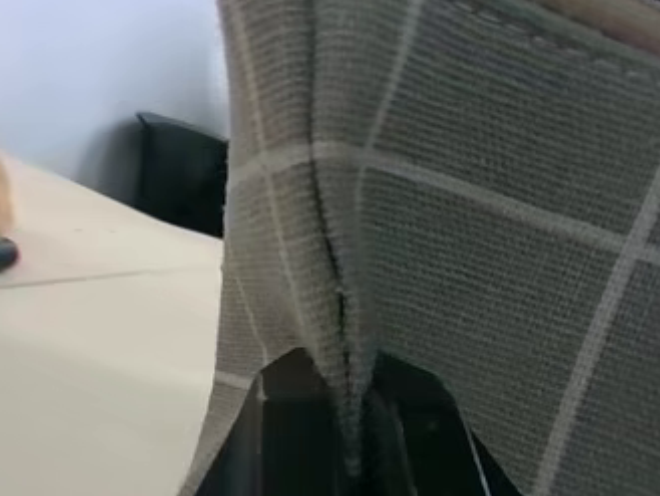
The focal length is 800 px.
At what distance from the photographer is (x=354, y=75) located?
0.294 ft

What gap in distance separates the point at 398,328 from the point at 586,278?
2.5cm

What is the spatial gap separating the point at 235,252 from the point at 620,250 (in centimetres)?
4.9

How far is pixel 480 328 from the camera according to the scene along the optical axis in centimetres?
9.9

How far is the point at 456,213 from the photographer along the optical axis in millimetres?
96

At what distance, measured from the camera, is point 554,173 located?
98 mm

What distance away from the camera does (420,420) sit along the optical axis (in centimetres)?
7.4

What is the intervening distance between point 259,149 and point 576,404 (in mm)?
53

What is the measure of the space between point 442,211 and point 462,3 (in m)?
0.023

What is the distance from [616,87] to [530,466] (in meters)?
0.049

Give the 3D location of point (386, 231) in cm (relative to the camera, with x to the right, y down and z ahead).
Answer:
(0.6, -0.2, 9.3)

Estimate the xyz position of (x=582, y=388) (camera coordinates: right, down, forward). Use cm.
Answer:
(3.3, 1.8, 10.4)

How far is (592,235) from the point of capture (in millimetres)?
100

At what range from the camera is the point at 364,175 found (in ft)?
0.300

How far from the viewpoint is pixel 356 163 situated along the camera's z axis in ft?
0.298

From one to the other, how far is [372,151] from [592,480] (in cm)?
5.5

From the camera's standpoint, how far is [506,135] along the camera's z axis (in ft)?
0.313

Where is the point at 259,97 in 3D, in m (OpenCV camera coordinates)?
(-0.008, -0.017, 0.093)
